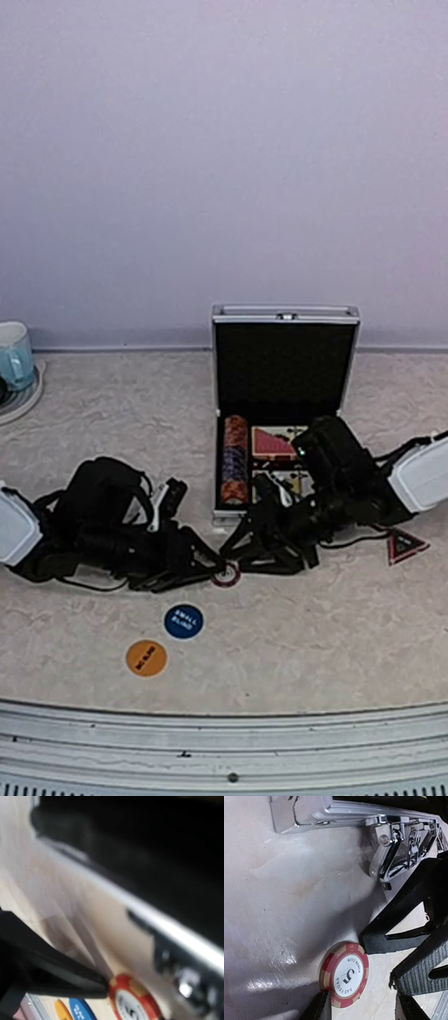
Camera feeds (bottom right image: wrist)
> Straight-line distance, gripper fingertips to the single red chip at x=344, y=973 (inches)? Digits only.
0.7
